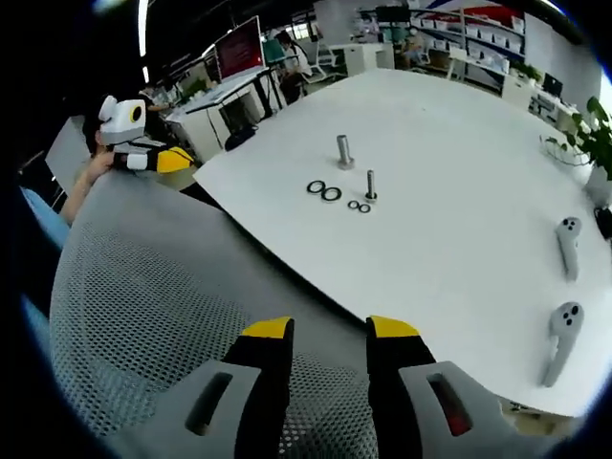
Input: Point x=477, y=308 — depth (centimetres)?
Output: 18.5 cm.
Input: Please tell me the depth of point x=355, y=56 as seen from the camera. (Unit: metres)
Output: 2.659 m.
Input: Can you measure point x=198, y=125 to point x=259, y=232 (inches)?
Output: 86.4 in.
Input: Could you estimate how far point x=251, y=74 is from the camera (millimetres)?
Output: 563 mm.
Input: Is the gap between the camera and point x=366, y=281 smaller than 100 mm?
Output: No.
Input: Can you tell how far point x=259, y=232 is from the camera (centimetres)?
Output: 33.1 cm.
